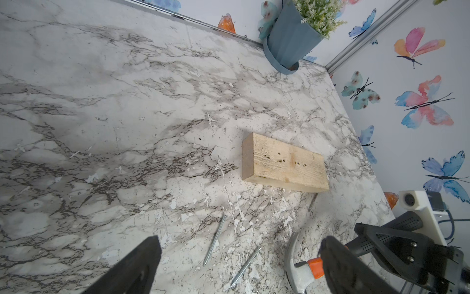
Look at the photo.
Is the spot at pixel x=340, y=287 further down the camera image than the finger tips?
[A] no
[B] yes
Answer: [B] yes
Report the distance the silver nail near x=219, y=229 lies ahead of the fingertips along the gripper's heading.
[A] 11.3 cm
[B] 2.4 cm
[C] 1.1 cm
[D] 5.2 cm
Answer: [A] 11.3 cm
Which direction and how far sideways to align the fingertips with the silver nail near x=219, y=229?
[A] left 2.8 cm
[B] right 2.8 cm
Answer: [A] left 2.8 cm
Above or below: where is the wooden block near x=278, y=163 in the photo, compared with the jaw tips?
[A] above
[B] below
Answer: [A] above
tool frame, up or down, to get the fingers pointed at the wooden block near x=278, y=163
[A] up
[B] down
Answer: [B] down
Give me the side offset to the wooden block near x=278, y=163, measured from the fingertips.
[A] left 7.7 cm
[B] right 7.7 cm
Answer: [B] right 7.7 cm
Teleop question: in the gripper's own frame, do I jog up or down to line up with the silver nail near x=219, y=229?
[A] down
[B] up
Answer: [A] down
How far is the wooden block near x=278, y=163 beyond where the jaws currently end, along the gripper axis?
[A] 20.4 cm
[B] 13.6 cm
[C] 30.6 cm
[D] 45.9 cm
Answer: [A] 20.4 cm
